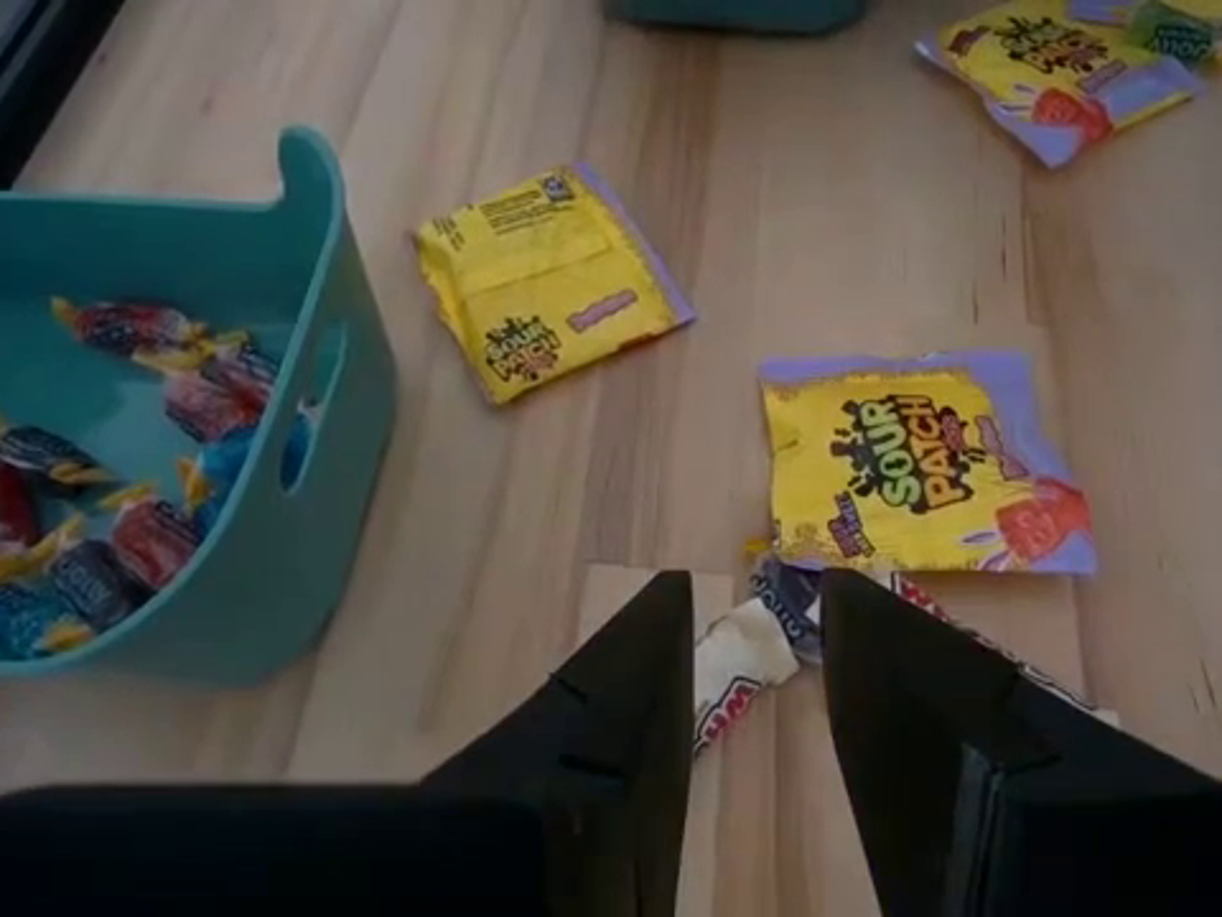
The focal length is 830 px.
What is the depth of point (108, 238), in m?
0.253
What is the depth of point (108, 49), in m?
0.356
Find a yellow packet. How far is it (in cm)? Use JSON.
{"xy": [543, 268], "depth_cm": 27.3}
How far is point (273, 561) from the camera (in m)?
0.187
